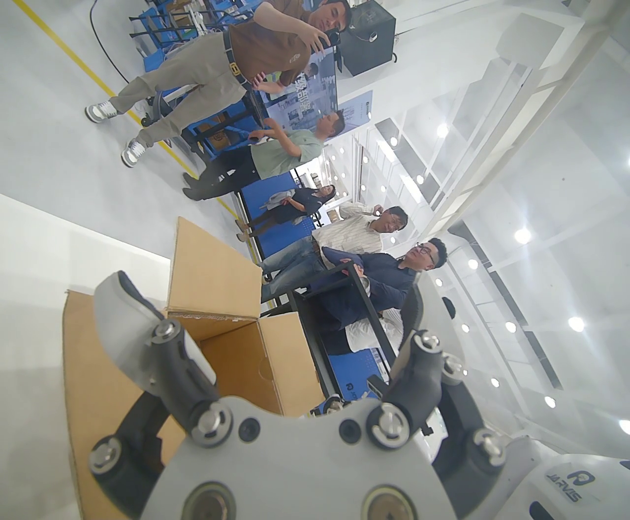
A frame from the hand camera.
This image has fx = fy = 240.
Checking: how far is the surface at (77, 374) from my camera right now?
0.275 metres
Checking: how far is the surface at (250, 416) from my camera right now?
0.060 metres
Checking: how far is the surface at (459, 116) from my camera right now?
4.225 metres
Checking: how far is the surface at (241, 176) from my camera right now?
2.142 metres
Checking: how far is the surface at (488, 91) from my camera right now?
3.720 metres
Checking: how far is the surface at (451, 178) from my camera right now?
4.810 metres
